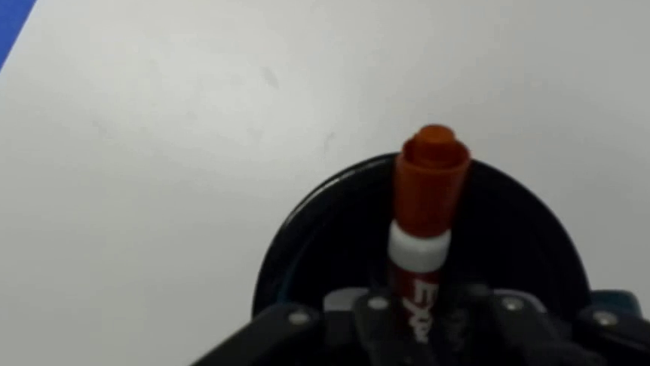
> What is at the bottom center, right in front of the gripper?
It is an Expo marker with its cap on.
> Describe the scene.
A black gripper at the bottom of the view is at an Expo marker with a reddish-orange cap. Behind the marker is a round black object, which looks like a cup or container, on a plain whitish surface. A bit of blue shows in the top left corner.
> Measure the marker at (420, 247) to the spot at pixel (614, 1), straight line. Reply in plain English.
8.2 inches or so.
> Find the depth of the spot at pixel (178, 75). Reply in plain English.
I'd estimate 10.6 inches.
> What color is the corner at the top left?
The top left corner is blue.
